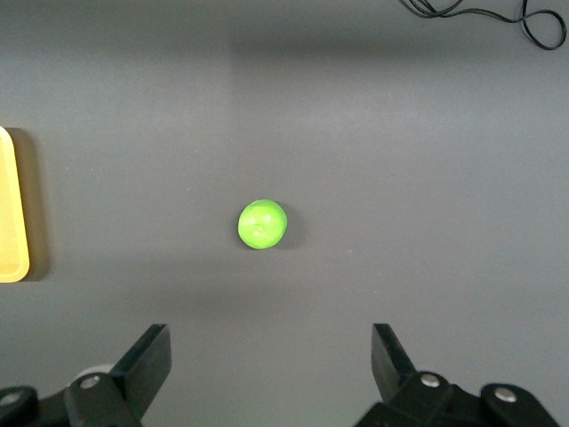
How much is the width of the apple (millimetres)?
roughly 77 millimetres
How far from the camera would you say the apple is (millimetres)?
roughly 515 millimetres
